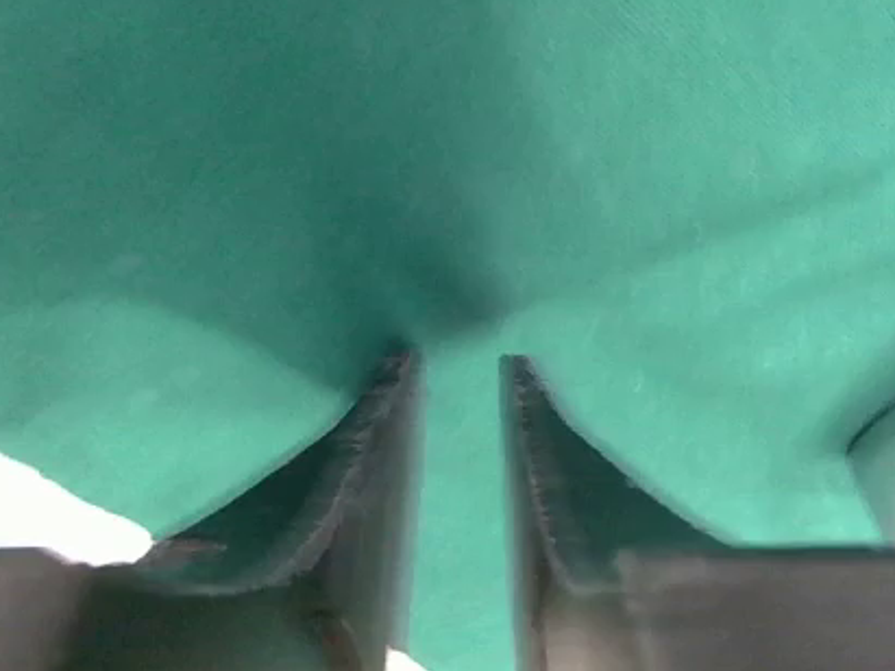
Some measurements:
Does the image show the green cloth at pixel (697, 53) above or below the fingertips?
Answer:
Above.
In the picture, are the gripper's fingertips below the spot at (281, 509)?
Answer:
No.
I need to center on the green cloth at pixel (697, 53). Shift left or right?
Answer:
Right.
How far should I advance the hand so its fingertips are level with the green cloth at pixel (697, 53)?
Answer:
0.5 inches.
